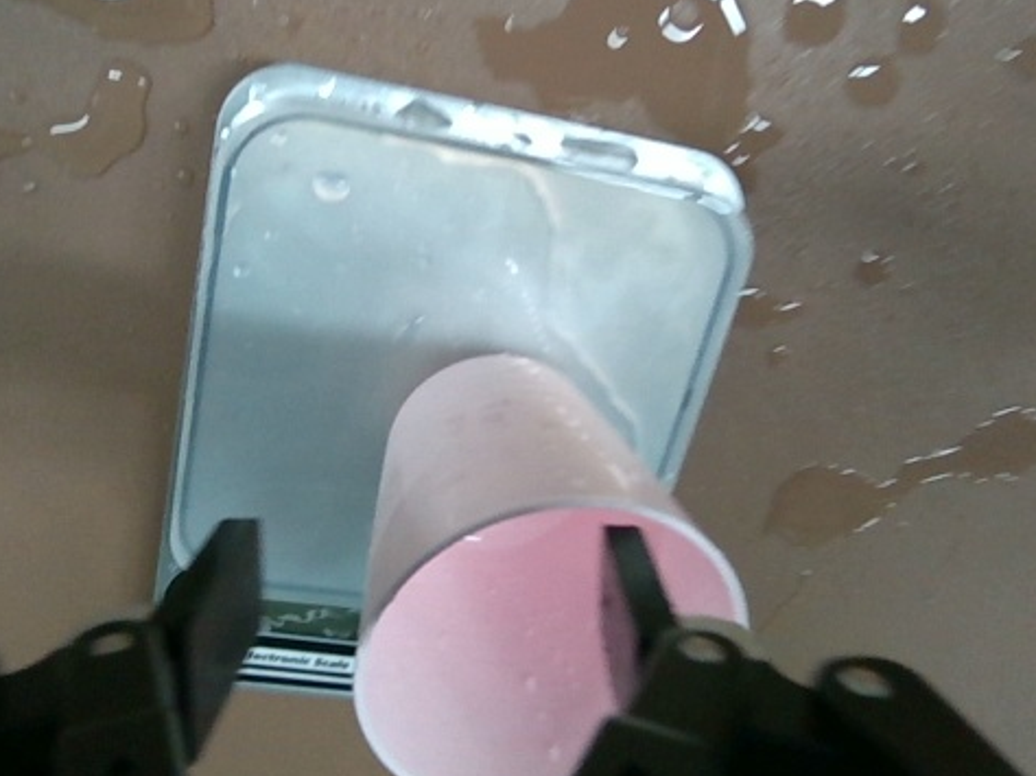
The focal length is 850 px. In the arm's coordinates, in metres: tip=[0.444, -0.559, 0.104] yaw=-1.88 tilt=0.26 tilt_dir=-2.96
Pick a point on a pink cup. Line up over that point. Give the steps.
Pink cup: pixel (532, 615)
Going straight down, the gripper lands at: (429, 582)
Offset right in the picture ≈ 0.022 m
Offset up in the picture ≈ -0.018 m
Picture right, in the arm's axes = (cos(yaw), sin(yaw)) = (cos(-1.88), sin(-1.88)) = (-0.304, -0.953)
Picture up, in the arm's axes = (-sin(yaw), cos(yaw)) = (0.953, -0.304)
Move = offset right · picture right + offset up · picture up = 0.022 · (-0.304, -0.953) + (-0.018) · (0.953, -0.304) = (-0.024, -0.015) m
Goal = tip + move = (0.444, -0.559) + (-0.024, -0.015) = (0.420, -0.574) m
Length of the move = √((-0.024)² + (-0.015)²) = 0.028 m
Lined up to begin with (within 0.02 m)? 0.028 ≥ 0.02, so no
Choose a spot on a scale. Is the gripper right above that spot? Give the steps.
Scale: pixel (433, 263)
Going straight down, the gripper lands at: (429, 582)
Offset right in the picture ≈ 0.007 m
Offset up in the picture ≈ 0.045 m
Picture right, in the arm's axes = (cos(yaw), sin(yaw)) = (cos(-1.88), sin(-1.88)) = (-0.304, -0.953)
Picture up, in the arm's axes = (-sin(yaw), cos(yaw)) = (0.953, -0.304)
Move = offset right · picture right + offset up · picture up = 0.007 · (-0.304, -0.953) + 0.045 · (0.953, -0.304) = (0.041, -0.020) m
Goal = tip + move = (0.444, -0.559) + (0.041, -0.020) = (0.485, -0.579) m
Length of the move = √(0.041² + (-0.020)²) = 0.046 m
Lined up (within 0.02 m)? 0.046 ≥ 0.02, so no
